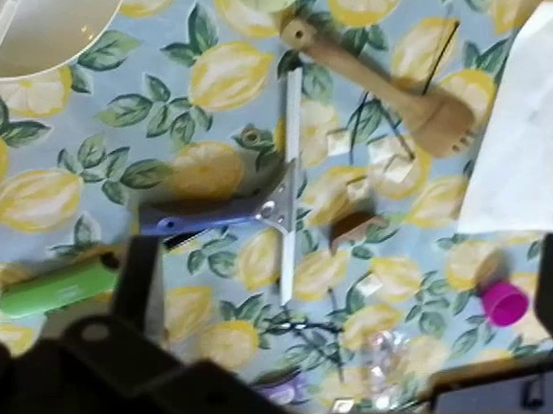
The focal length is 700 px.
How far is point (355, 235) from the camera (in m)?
0.782
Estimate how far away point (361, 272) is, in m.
0.836
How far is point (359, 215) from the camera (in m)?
0.788
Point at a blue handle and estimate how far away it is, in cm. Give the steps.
Location: (173, 218)
Endpoints: (139, 222), (256, 211)
Size in the image = √((256 - 139)² + (222 - 211)²) = 118 px
Physical size ≈ 11.9 cm
Distance = focal length · physical size / size in the image = 700 · 11.9 / 118 = 70.6 cm
